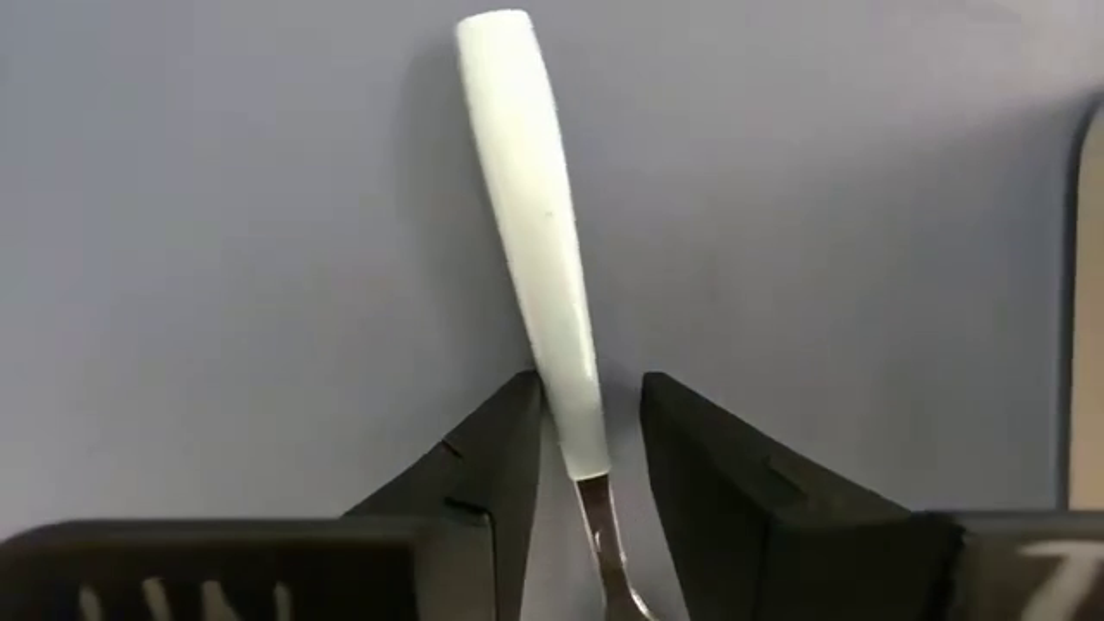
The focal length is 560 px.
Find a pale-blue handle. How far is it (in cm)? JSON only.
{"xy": [525, 190], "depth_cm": 9.1}
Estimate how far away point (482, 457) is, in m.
0.072
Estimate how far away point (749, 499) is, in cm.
6.2
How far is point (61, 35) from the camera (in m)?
0.096
